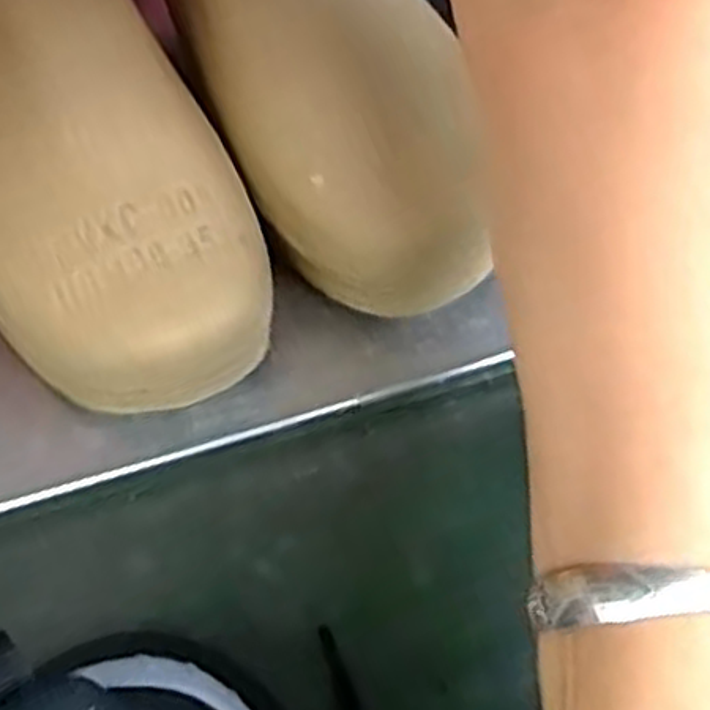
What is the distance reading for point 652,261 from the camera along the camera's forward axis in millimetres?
205

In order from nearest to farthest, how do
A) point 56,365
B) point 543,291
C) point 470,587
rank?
point 543,291 < point 56,365 < point 470,587

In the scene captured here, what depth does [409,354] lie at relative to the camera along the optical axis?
0.362 m

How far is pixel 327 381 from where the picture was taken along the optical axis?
1.174 ft

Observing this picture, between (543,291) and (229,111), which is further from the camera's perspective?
(229,111)

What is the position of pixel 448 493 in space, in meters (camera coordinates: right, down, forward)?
(0.034, 0.049, 0.364)

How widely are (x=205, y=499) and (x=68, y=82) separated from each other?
150mm

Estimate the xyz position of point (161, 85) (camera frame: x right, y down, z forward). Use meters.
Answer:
(-0.064, -0.091, 0.331)

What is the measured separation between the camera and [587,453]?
21.4 cm

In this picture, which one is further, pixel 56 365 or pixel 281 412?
pixel 281 412

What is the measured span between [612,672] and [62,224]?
21.6cm

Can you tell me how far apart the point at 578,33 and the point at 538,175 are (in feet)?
0.110

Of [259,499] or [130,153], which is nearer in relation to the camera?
[130,153]

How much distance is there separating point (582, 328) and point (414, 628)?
0.165 m

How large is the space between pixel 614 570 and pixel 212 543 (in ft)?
0.607

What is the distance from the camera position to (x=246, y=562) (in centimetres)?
35.3

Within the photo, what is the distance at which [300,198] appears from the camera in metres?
0.326

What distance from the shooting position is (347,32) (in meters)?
0.331

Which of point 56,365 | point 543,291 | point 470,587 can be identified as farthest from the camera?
point 470,587

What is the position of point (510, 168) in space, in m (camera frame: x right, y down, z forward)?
(0.038, -0.046, 0.238)

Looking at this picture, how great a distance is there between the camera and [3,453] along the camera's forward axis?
34.9cm

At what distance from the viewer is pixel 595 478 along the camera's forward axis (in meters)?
0.211

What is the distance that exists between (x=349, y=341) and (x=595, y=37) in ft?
0.548
